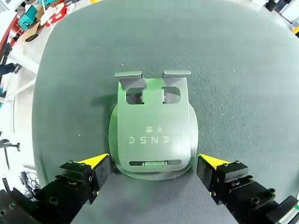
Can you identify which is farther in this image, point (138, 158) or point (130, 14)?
point (130, 14)

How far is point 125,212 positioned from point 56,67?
0.651 feet

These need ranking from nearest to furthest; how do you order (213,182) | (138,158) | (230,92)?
(213,182), (138,158), (230,92)

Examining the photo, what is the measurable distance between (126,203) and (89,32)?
0.708 ft

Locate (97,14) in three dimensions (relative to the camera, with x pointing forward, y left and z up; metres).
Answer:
(0.140, 0.081, 0.150)

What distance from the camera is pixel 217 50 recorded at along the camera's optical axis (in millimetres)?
125

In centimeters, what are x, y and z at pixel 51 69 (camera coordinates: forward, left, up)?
(13.1, 13.7, 5.9)

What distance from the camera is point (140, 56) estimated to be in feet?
0.417

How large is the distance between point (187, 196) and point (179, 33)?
0.185 m

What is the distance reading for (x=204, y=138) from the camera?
0.375 ft

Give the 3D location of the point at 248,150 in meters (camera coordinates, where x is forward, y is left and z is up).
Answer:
(0.110, -0.115, -0.045)

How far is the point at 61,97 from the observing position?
0.409ft

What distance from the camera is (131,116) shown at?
10.0 cm

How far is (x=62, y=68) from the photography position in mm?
130

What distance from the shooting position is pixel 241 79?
120mm

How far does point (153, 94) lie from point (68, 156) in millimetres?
116

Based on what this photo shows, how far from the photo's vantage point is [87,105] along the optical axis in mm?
122

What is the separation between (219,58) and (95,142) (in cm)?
16.6

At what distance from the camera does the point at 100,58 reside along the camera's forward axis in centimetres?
12.9

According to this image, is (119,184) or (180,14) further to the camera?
(180,14)

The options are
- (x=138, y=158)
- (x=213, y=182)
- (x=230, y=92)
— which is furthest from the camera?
(x=230, y=92)

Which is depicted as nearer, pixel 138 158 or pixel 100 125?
pixel 138 158
